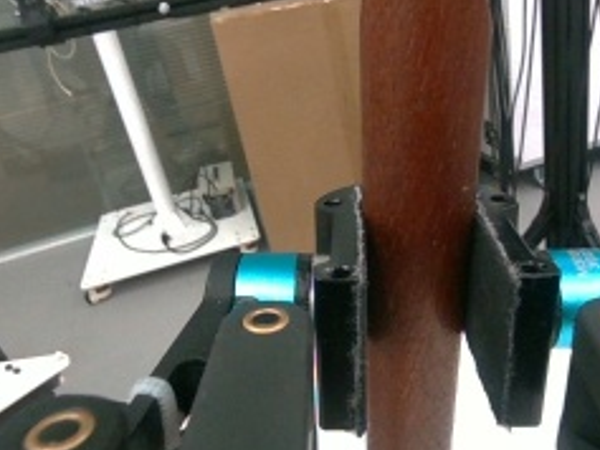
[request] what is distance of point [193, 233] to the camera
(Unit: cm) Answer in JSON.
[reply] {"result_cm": 234.1}
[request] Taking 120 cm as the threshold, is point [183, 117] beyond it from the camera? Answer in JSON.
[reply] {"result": true}
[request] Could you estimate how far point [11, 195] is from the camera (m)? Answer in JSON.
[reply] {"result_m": 2.704}
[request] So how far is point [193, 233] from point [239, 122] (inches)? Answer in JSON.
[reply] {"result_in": 23.0}
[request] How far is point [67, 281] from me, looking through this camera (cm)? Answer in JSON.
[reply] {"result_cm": 240.0}
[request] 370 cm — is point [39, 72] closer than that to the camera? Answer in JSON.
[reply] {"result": true}
